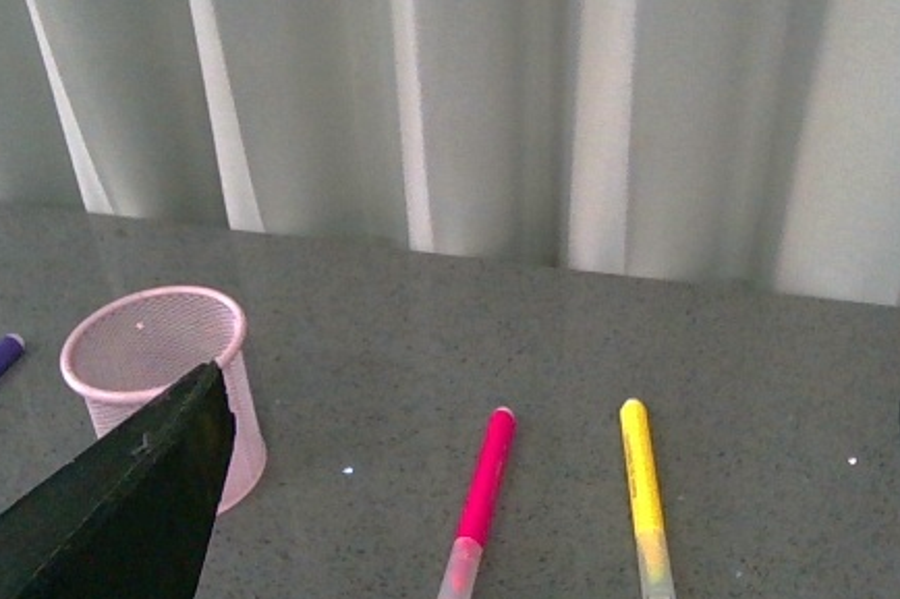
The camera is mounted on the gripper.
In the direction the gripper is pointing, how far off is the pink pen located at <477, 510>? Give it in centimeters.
21.7 centimeters
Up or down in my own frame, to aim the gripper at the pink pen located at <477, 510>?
Down
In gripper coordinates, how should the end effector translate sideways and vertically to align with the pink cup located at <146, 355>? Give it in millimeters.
Left: 193 millimeters, then down: 222 millimeters
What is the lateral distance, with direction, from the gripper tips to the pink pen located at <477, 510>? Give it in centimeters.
Left: 1.4 centimeters
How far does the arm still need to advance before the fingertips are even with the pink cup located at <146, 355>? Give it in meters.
0.267 meters
